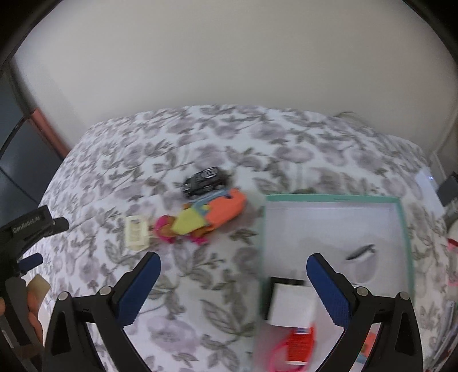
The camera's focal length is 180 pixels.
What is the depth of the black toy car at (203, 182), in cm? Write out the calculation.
Actual size ≈ 7.5 cm
Opposite edges: (181, 190), (226, 174)
Size in pixels = sqrt((226 - 181)^2 + (190 - 174)^2) = 48 px
Distance from the camera = focal length * actual size / size in pixels = 180 * 7.5 / 48 = 28.1 cm
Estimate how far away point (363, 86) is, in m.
0.255
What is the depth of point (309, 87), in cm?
32.0
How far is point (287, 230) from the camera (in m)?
0.226
